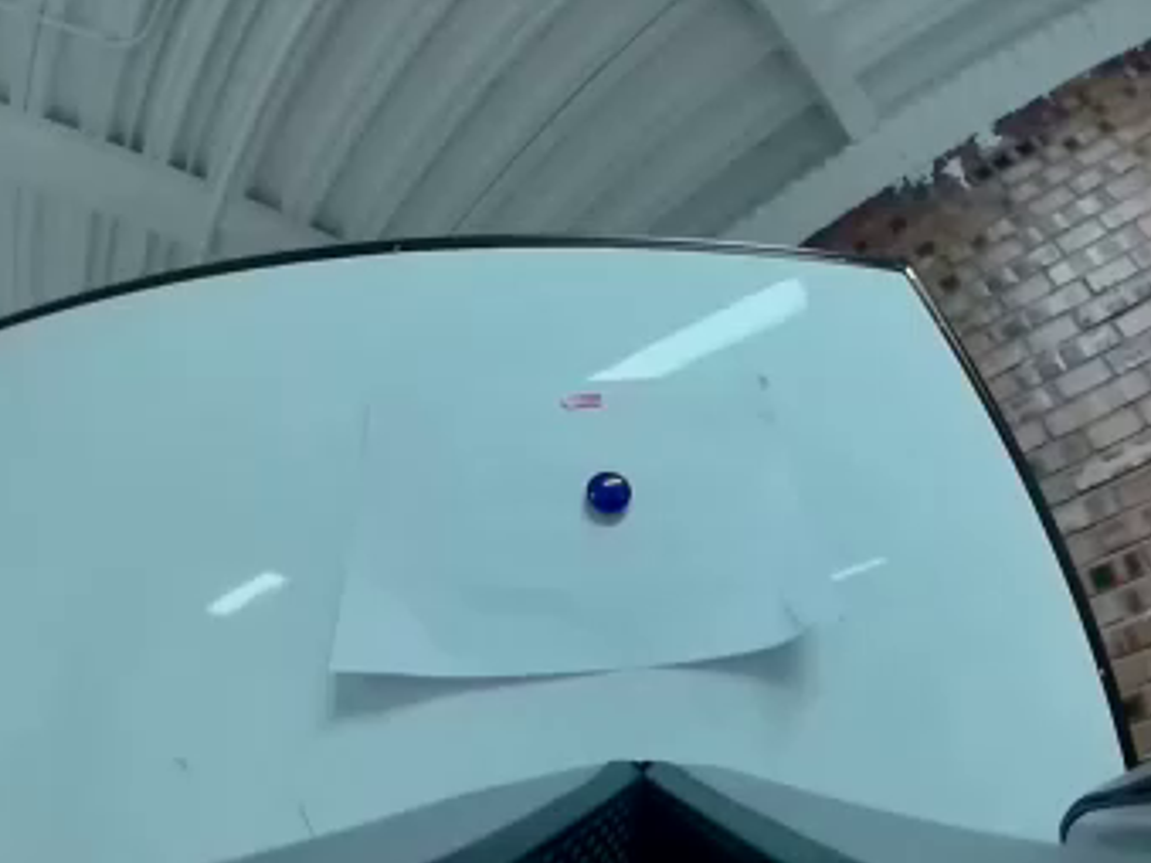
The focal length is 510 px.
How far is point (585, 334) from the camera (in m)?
0.403
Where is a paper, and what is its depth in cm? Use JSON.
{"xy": [480, 565], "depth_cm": 30.3}
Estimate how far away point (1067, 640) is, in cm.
35.3
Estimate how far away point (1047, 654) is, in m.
0.343
